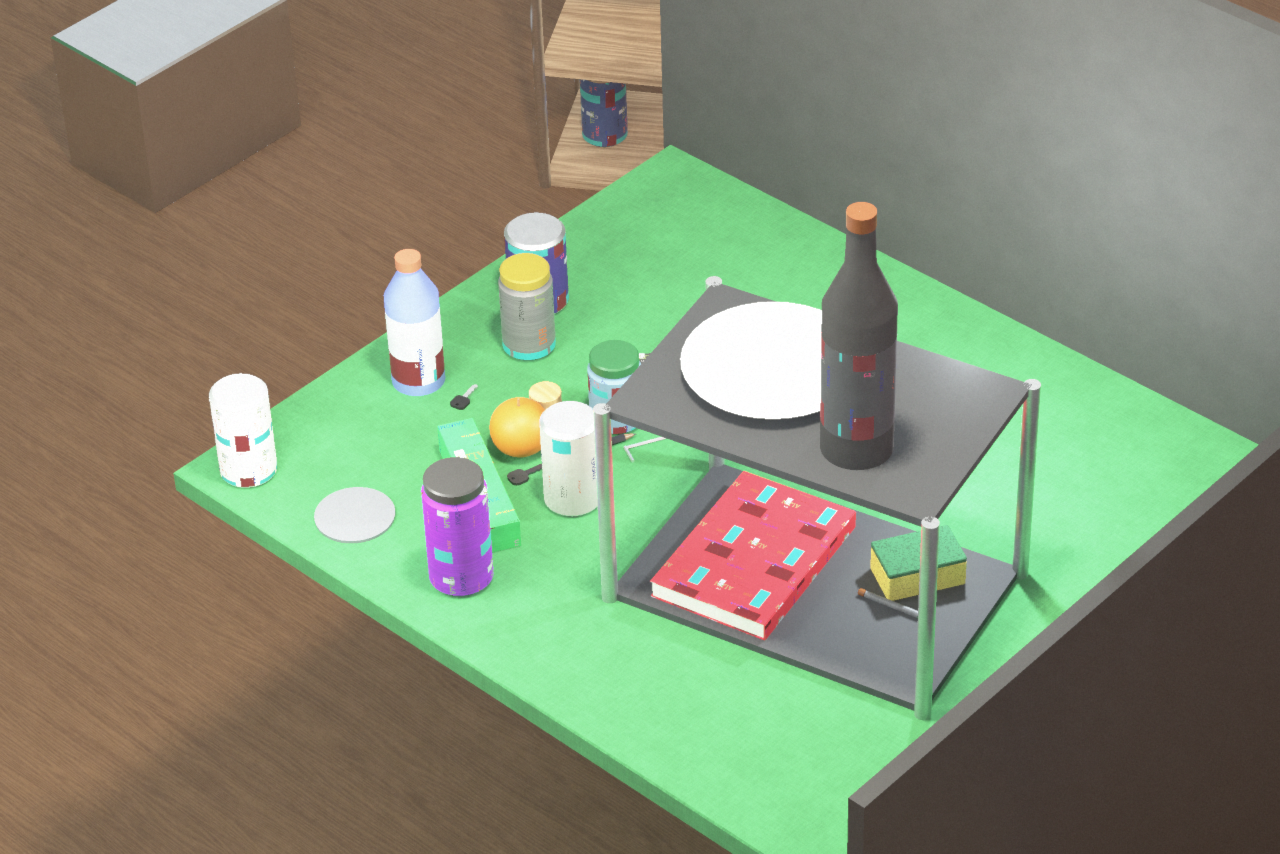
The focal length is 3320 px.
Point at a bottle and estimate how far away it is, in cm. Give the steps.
Position in the image: (414, 328)
Opposite edges: (386, 324), (440, 320)
Size in the image = √((440 - 386)² + (324 - 320)²) = 54 px
True size ≈ 6.4 cm
Distance from the camera = focal length × true size / size in the image = 3320 × 6.4 / 54 = 393.5 cm
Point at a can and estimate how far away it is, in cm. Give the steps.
Position in the image: (568, 458)
Opposite edges: (565, 401), (570, 515)
Size in the image = √((570 - 565)² + (515 - 401)²) = 114 px
True size ≈ 13.2 cm
Distance from the camera = focal length × true size / size in the image = 3320 × 13.2 / 114 = 384.4 cm
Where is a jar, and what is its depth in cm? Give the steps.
Position in the image: (457, 526)
Opposite edges: (451, 457), (462, 595)
Size in the image = √((462 - 451)² + (595 - 457)²) = 138 px
True size ≈ 15.9 cm
Distance from the camera = focal length × true size / size in the image = 3320 × 15.9 / 138 = 382.5 cm
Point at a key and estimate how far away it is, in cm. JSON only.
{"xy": [462, 400], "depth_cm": 391.1}
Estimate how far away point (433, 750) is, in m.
4.67
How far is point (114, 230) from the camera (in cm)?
561.9
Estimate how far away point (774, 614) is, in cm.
357.8
